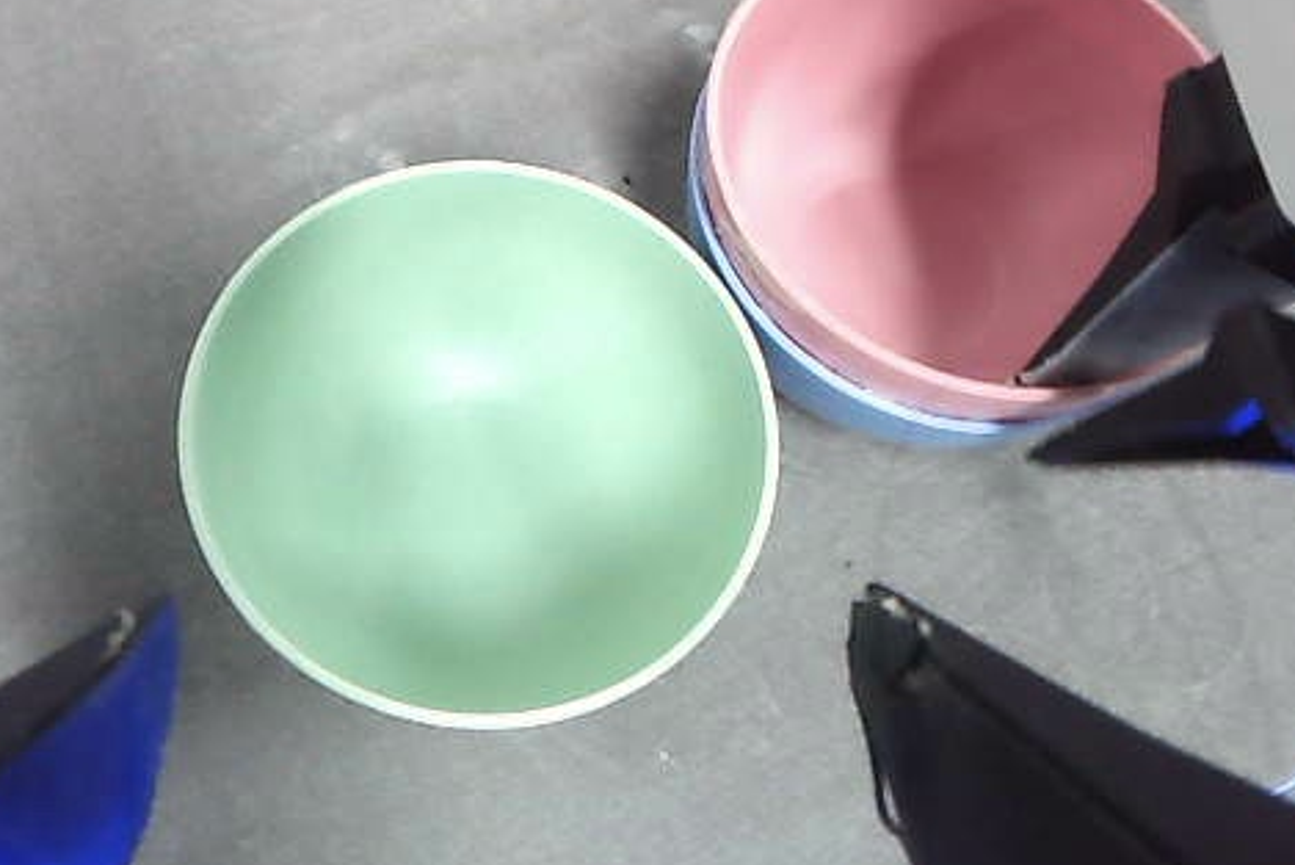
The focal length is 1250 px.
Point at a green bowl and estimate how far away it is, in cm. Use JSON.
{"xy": [473, 449], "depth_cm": 39.5}
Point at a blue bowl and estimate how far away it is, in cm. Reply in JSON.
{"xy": [829, 391], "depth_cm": 34.3}
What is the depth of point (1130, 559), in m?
0.397
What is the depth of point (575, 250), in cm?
36.2
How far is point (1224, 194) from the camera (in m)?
0.270
